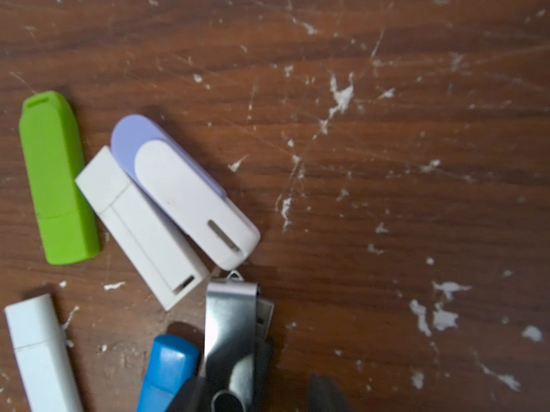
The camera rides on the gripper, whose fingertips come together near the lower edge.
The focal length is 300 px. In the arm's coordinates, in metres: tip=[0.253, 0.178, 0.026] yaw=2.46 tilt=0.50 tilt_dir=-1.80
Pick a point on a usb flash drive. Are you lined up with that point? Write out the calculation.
Usb flash drive: pixel (158, 164)
Spot straight below the gripper: (258, 398)
Offset right in the picture ≈ -0.035 m
Offset up in the picture ≈ 0.070 m
Picture right, in the arm's axes = (cos(yaw), sin(yaw)) = (cos(2.46), sin(2.46)) = (-0.777, 0.630)
Picture up, in the arm's axes = (-sin(yaw), cos(yaw)) = (-0.630, -0.777)
Move = offset right × picture right + offset up × picture up = -0.035 × (-0.777, 0.630) + 0.070 × (-0.630, -0.777) = (-0.017, -0.076) m
Goal = tip + move = (0.253, 0.178) + (-0.017, -0.076) = (0.236, 0.102) m
Distance to move = √((-0.017)² + (-0.076)²) = 0.078 m
Lined up (within 0.02 m)? 0.078 ≥ 0.02, so no
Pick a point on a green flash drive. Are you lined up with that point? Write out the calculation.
Green flash drive: pixel (55, 161)
Spot straight below the gripper: (258, 398)
Offset right in the picture ≈ -0.078 m
Offset up in the picture ≈ 0.073 m
Picture right, in the arm's axes = (cos(yaw), sin(yaw)) = (cos(2.46), sin(2.46)) = (-0.777, 0.630)
Picture up, in the arm's axes = (-sin(yaw), cos(yaw)) = (-0.630, -0.777)
Move = offset right × picture right + offset up × picture up = -0.078 × (-0.777, 0.630) + 0.073 × (-0.630, -0.777) = (0.015, -0.106) m
Goal = tip + move = (0.253, 0.178) + (0.015, -0.106) = (0.268, 0.072) m
Distance to move = √(0.015² + (-0.106)²) = 0.107 m
Lined up (within 0.02 m)? 0.107 ≥ 0.02, so no
